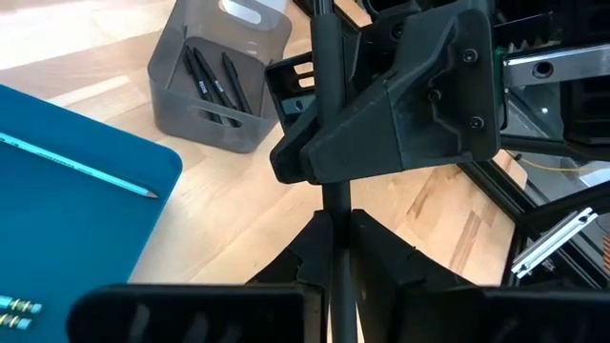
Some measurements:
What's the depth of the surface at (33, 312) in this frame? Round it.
9 inches
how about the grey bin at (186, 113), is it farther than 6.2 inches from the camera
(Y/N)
Y
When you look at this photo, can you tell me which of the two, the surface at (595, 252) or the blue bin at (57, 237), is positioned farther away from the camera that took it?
the surface at (595, 252)
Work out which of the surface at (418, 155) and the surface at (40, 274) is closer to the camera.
the surface at (418, 155)
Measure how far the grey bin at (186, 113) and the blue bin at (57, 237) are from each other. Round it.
6 inches
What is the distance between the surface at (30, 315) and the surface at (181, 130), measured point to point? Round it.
8 inches
